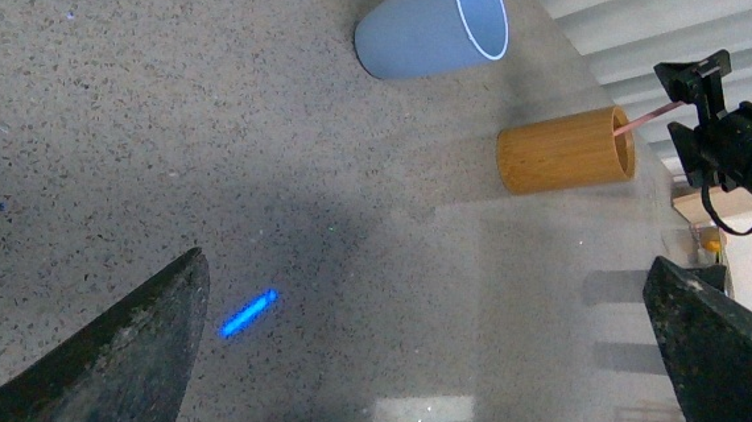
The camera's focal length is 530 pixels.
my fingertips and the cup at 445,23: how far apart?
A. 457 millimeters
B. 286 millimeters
B.

